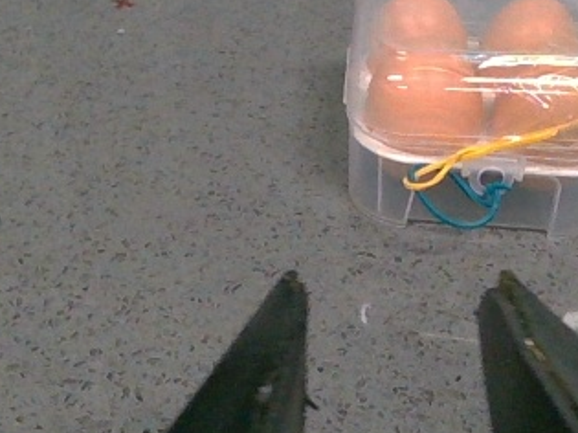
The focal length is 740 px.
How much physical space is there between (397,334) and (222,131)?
13.1cm

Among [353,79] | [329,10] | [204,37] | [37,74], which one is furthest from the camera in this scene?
[329,10]

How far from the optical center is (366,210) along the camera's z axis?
10.75 inches

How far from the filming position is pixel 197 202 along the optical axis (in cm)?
27.8

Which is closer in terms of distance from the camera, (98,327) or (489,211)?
(98,327)

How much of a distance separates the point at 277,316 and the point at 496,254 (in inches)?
7.22

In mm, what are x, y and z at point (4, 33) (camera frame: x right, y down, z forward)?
(-153, -98, 393)

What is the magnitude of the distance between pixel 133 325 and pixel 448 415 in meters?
0.097

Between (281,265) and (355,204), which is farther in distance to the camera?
(355,204)

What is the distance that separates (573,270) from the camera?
25.2cm

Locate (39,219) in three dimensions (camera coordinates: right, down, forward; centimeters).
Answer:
(-8.9, 0.1, 26.9)

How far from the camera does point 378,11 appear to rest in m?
0.284

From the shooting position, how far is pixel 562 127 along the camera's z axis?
23.8cm

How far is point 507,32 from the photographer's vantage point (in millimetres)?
284

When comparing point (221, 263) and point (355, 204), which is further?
point (355, 204)

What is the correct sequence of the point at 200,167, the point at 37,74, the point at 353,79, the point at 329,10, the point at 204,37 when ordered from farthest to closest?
the point at 329,10, the point at 204,37, the point at 37,74, the point at 200,167, the point at 353,79

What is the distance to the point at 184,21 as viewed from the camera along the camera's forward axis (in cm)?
41.0

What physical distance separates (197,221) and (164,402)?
3.09 inches

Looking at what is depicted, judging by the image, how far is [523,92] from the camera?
0.237 meters

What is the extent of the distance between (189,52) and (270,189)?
5.07 inches

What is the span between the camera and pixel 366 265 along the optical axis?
25.2 cm

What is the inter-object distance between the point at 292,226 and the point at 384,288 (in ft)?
0.142

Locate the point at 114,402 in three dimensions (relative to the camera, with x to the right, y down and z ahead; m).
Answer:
(-0.047, 0.050, 0.208)
